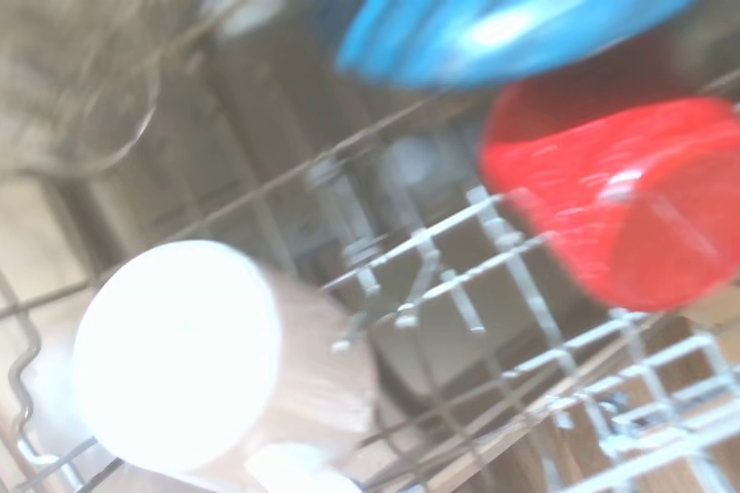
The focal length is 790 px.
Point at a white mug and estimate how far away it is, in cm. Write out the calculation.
Pixel: (216, 381)
Endpoints: (198, 485), (283, 276)
Span in pixels = sqrt((283 - 198)**2 + (485 - 276)**2) = 226 px
Actual span ~ 8.6 cm
Distance from the camera = focal length * actual span / span in pixels = 790 * 8.6 / 226 = 30.1 cm
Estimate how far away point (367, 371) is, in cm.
34.6
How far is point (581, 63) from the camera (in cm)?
29.8
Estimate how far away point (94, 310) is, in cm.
31.5
